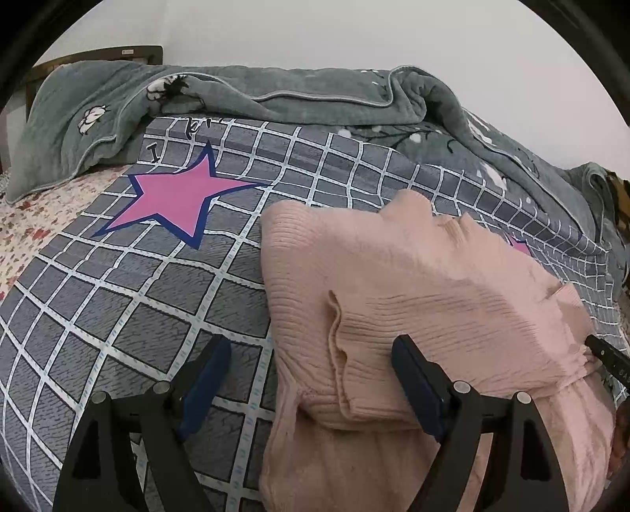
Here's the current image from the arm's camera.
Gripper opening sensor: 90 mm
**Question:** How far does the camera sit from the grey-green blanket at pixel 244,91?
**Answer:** 27.8 centimeters

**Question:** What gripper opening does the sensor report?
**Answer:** The sensor reports a gripper opening of 90 mm.

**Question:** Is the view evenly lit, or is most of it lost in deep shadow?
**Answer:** The view is fairly evenly lit, with most things easy to see.

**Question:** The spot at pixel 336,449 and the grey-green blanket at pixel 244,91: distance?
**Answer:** 41.2 centimeters

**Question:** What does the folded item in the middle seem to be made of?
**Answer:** Soft ribbed knit fabric

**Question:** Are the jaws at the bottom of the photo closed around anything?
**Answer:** No, the jaws at the bottom are open and not closed around anything.

